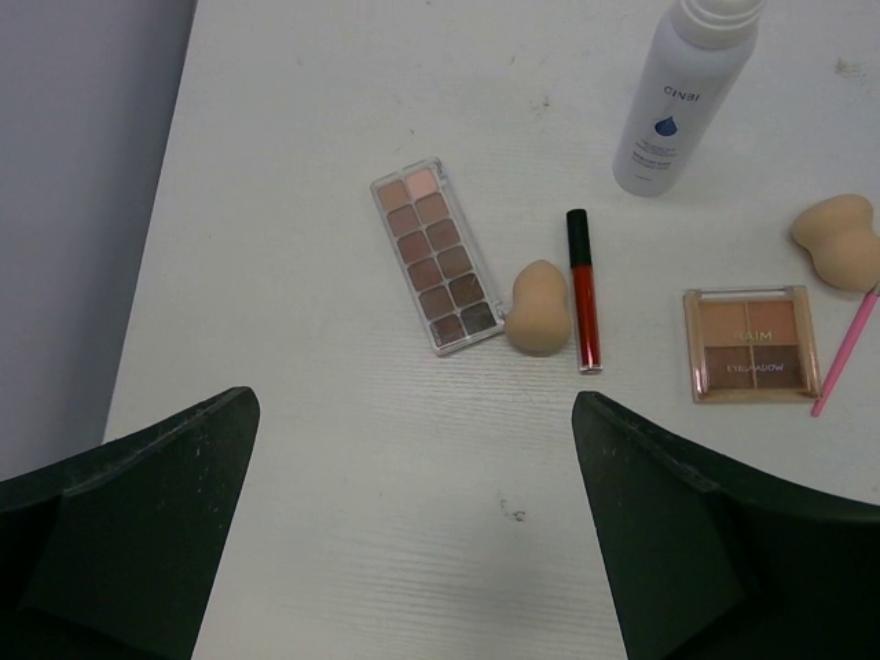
Prompt: Would it be correct to say the eyeshadow palette @ (459, 305) sits farther from the lens than the white bottle @ (704, 37)?
Response: Yes.

Prompt: For someone standing behind the camera and facing the same way, is the white bottle @ (704, 37) to their right or left of the eyeshadow palette @ (459, 305)?
Response: Right.

Prompt: Which direction, left or right, should a viewer glance to move from the white bottle @ (704, 37) over to the eyeshadow palette @ (459, 305) in this picture?
Response: Left.

